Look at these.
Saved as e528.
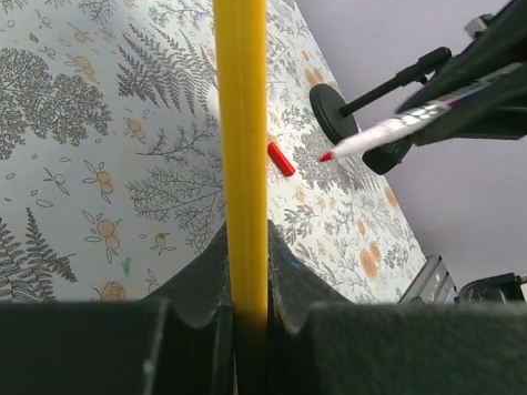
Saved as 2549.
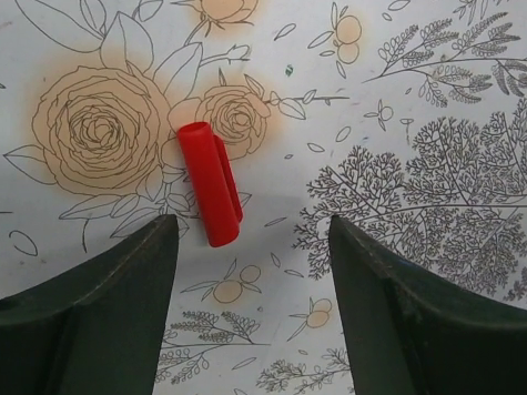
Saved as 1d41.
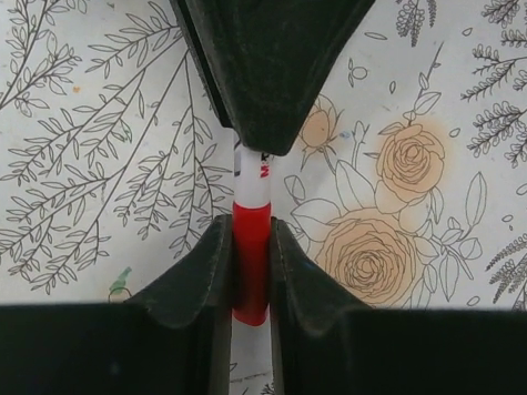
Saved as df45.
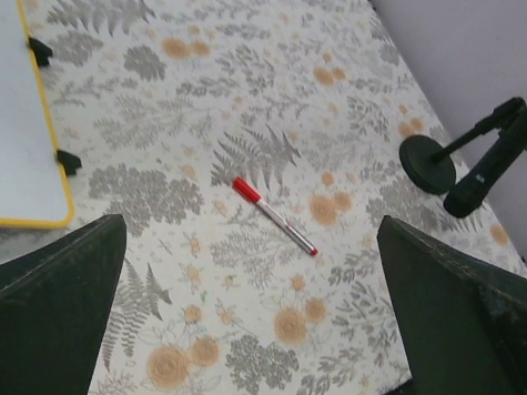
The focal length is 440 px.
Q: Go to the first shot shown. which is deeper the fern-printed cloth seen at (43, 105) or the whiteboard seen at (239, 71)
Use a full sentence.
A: Of the fern-printed cloth seen at (43, 105) and the whiteboard seen at (239, 71), the one farther from the camera is the fern-printed cloth.
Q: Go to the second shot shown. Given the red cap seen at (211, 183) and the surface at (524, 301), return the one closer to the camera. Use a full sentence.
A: Between the red cap seen at (211, 183) and the surface at (524, 301), the one that comes first in depth is the red cap seen at (211, 183).
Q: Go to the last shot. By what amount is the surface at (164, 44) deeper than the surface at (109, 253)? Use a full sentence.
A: The range offset of the surface at (164, 44) beyond the surface at (109, 253) is 47.6 cm.
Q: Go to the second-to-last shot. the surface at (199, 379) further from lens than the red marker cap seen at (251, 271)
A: nope
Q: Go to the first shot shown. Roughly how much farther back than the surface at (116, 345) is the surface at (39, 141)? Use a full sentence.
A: From the camera, the surface at (39, 141) is more distant than the surface at (116, 345) by 22.7 cm.
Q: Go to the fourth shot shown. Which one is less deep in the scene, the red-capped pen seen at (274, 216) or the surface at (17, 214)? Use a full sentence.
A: Checking the red-capped pen seen at (274, 216) against the surface at (17, 214), the one with less depth is the surface at (17, 214).
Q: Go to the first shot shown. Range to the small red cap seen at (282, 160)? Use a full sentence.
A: Relative to the camera, the small red cap seen at (282, 160) sits at a depth of 48.0 cm.
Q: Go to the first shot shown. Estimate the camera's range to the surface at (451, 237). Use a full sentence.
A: The range from the camera to the surface at (451, 237) is 77.7 cm.
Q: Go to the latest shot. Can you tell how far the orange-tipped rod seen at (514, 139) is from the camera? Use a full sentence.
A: In camera coordinates, the orange-tipped rod seen at (514, 139) has a depth of 58.7 cm.
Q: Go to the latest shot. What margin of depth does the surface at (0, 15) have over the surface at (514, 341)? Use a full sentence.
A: The depth of the surface at (0, 15) minus the depth of the surface at (514, 341) comes out to 38.8 cm.
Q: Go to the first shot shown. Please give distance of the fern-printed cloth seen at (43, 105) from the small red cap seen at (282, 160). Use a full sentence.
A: From the fern-printed cloth seen at (43, 105) to the small red cap seen at (282, 160) it is 26.3 cm.
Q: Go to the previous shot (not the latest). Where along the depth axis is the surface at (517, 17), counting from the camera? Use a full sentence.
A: The range from the camera to the surface at (517, 17) is 16.1 cm.
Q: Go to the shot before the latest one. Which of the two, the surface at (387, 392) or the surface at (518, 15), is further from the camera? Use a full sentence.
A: Comparing the surface at (518, 15) and the surface at (387, 392), the more distant object is the surface at (518, 15).
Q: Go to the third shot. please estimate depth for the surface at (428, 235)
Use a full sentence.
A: The surface at (428, 235) appears at a camera distance of 16.5 cm.
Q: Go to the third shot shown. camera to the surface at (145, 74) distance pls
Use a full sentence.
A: The surface at (145, 74) lies at roughly 14.2 cm from the camera.
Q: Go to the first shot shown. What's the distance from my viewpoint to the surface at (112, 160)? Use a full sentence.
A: From the lens, the surface at (112, 160) is about 30.1 cm away.
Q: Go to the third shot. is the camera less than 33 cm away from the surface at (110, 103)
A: yep
